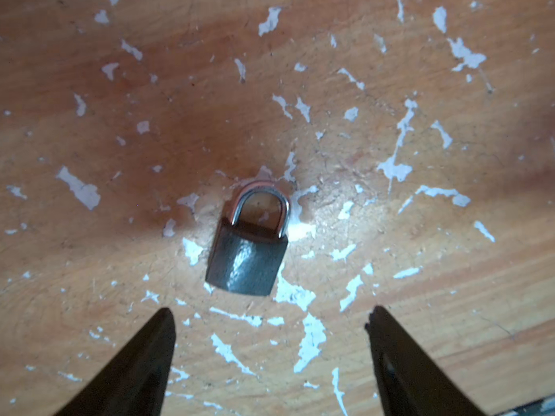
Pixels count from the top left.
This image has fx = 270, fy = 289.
Tell me how wide the small padlock at <249, 245> is. 1.2 in
Sanity check: how long is the small padlock at <249, 245> really? 2.0 in
Range to the small padlock at <249, 245>? 4.6 in
